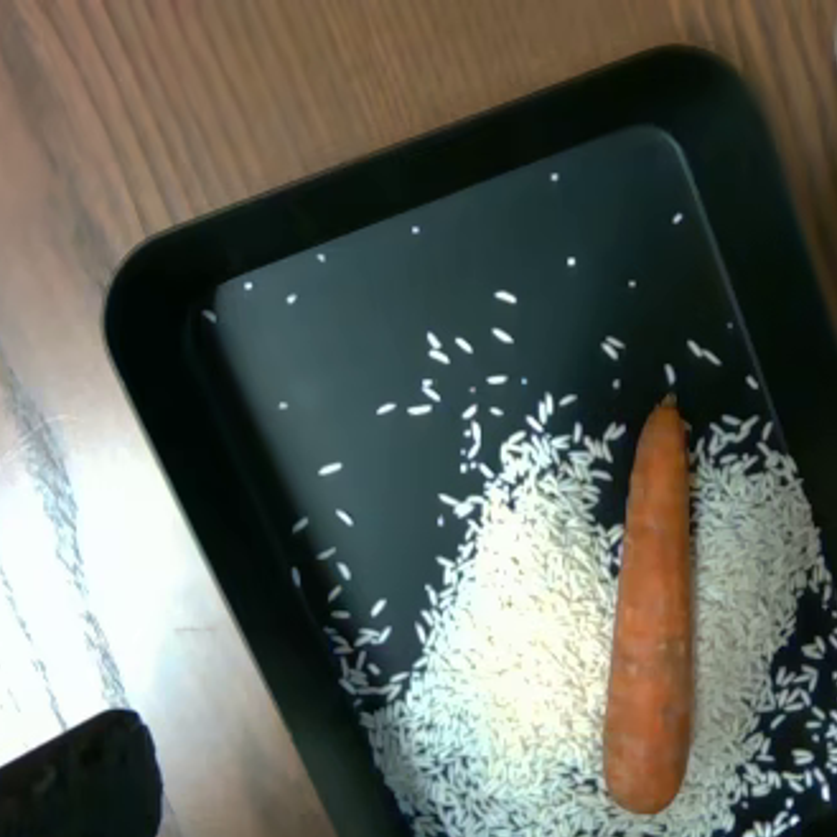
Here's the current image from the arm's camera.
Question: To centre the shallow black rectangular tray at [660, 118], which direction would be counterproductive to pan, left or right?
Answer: Left

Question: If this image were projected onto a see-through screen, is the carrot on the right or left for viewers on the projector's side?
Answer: Right

